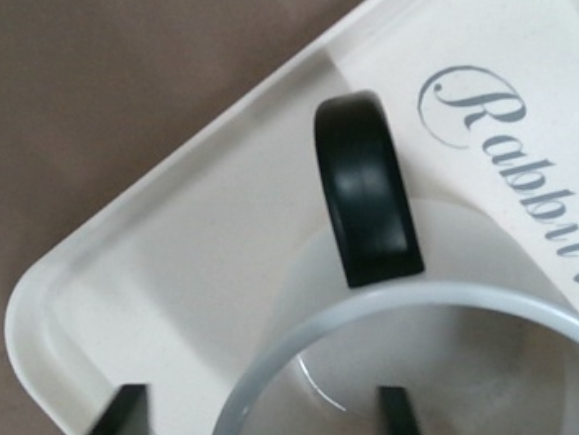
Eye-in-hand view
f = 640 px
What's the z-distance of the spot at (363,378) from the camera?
The spot at (363,378) sits about 0.213m away.

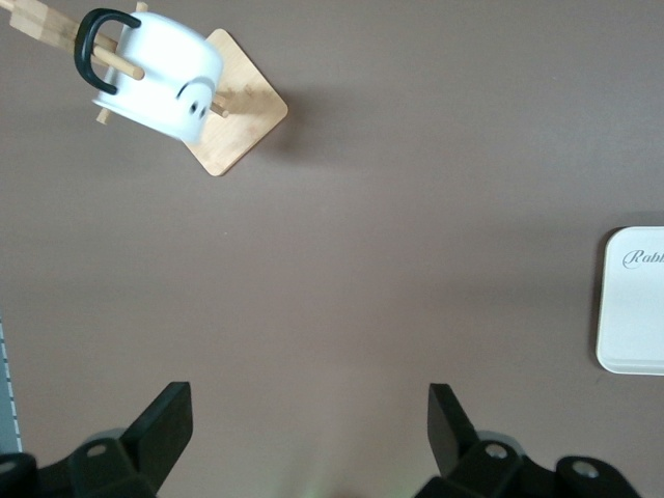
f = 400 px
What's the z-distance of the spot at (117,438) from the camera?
The spot at (117,438) sits about 0.114m away.

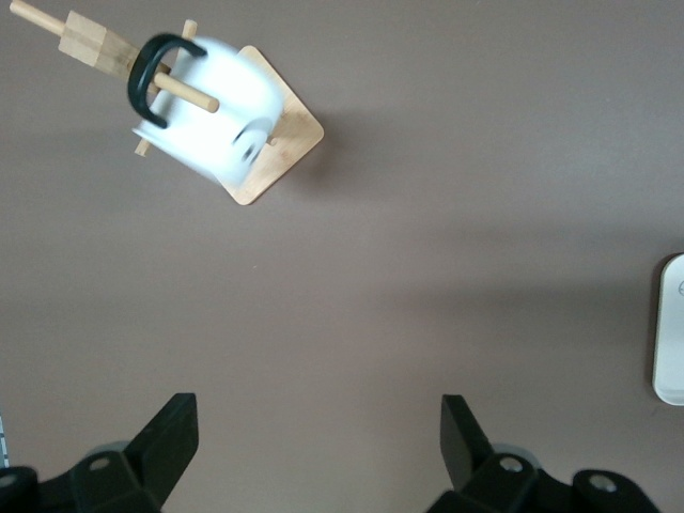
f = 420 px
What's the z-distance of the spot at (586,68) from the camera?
The spot at (586,68) sits about 0.541m away.

